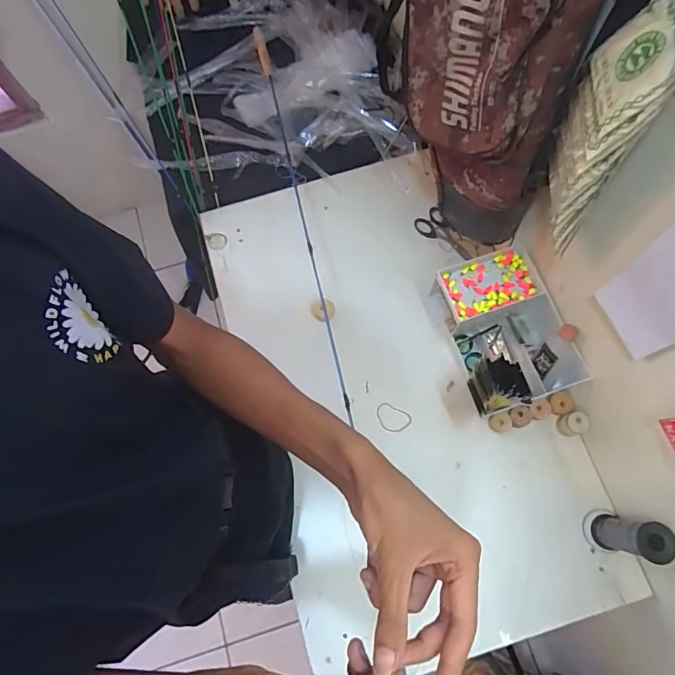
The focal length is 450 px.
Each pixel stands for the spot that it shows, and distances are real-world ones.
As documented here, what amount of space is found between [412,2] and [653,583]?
791mm

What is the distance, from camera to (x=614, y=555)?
65.5cm

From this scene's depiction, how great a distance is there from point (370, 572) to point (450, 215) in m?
0.54

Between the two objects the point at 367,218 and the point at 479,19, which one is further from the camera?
the point at 367,218

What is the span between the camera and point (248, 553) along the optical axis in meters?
0.49

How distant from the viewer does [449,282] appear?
0.70 m

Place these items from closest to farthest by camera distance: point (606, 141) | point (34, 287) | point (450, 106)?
point (34, 287) < point (606, 141) < point (450, 106)

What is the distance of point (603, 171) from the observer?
42.5cm

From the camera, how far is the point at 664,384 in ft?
1.67

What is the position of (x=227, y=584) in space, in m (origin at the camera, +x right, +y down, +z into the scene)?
(-0.119, 0.267, 0.487)

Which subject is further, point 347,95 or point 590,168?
point 347,95

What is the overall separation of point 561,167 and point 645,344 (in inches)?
8.71

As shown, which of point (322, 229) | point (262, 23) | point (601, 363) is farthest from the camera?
point (262, 23)

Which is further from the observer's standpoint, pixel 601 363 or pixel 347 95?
pixel 347 95

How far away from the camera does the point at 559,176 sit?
1.592 feet

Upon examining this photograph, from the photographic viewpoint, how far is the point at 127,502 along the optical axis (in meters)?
0.31

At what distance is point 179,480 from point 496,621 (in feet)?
1.75

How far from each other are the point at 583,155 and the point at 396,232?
42.6 cm

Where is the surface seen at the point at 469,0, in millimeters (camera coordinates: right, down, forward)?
(118, -301, 403)

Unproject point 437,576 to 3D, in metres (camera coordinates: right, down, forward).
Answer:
(0.071, 0.171, 0.323)

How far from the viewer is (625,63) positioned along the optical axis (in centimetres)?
37.9

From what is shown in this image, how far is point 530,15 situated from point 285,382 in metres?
0.38

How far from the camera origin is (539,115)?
0.48m
